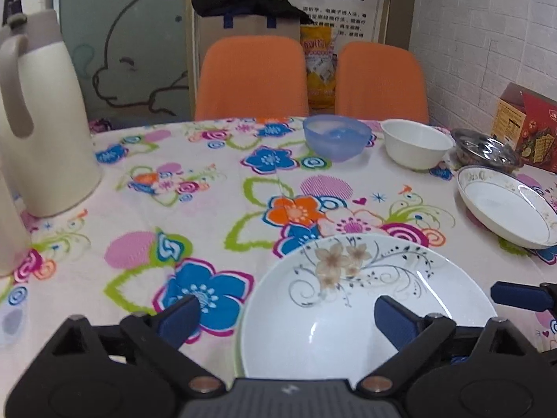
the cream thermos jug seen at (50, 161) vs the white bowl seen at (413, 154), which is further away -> the white bowl
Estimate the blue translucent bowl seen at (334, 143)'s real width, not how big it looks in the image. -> 3.4 inches
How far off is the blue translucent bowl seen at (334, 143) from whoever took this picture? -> 14.6 inches
